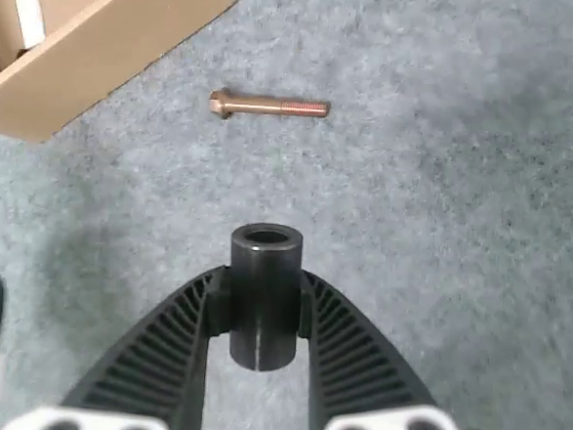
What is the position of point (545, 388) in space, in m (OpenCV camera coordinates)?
(0.138, 0.092, 0.235)

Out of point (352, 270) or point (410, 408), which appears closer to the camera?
point (410, 408)

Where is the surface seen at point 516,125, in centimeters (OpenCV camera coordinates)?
(13.2, -5.1, 25.1)

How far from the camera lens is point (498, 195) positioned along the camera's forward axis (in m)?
0.250

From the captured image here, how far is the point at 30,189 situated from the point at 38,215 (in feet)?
0.071

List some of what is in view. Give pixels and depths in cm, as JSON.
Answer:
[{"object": "copper bolt", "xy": [268, 104], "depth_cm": 28.1}, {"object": "black sleeve", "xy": [265, 297], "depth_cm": 11.2}, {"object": "grey worktop", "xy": [456, 170], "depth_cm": 25.7}, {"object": "box", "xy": [95, 48], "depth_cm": 27.4}]

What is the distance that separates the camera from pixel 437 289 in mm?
254

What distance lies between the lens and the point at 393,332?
0.258 metres

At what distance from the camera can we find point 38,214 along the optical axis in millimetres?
329

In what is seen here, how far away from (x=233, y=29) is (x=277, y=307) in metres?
0.242

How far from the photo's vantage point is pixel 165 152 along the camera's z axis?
306 mm

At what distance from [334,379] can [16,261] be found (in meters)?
0.321

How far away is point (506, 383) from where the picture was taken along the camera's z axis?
0.240 metres

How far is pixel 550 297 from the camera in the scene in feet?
0.785

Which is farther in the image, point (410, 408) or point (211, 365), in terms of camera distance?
point (211, 365)

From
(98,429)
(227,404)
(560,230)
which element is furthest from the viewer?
(227,404)

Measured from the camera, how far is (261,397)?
274 mm

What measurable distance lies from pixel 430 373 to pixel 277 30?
233mm
